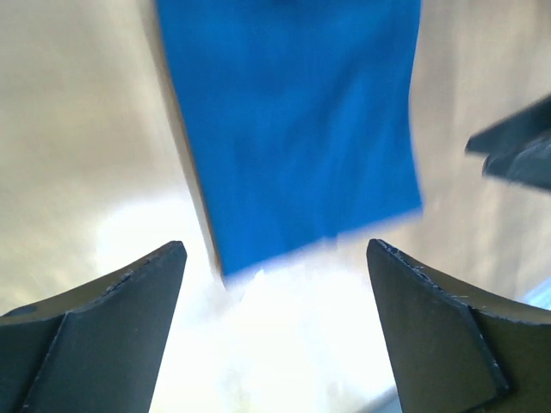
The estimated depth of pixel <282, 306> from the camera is 12.3 inches.
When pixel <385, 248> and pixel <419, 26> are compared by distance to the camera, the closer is pixel <385, 248>.
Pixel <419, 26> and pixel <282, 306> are 11.5 inches apart.
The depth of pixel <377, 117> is 12.3 inches.
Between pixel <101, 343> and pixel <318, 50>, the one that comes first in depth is pixel <101, 343>.
